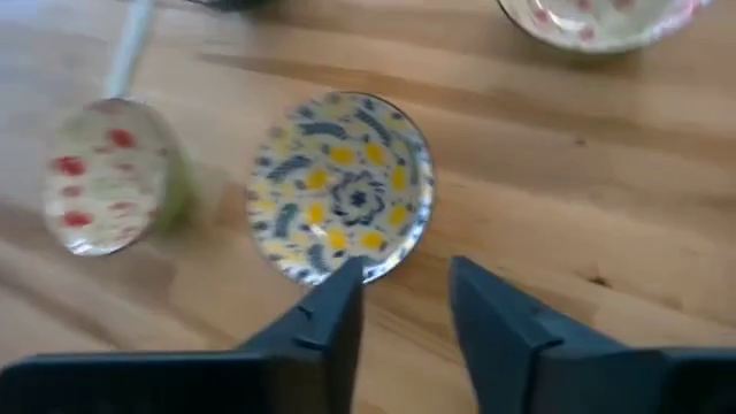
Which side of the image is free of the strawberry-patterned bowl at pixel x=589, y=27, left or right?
Left.
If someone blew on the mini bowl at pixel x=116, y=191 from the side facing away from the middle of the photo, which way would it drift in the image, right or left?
Right.
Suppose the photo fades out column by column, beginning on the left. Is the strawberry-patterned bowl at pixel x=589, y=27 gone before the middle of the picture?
No.
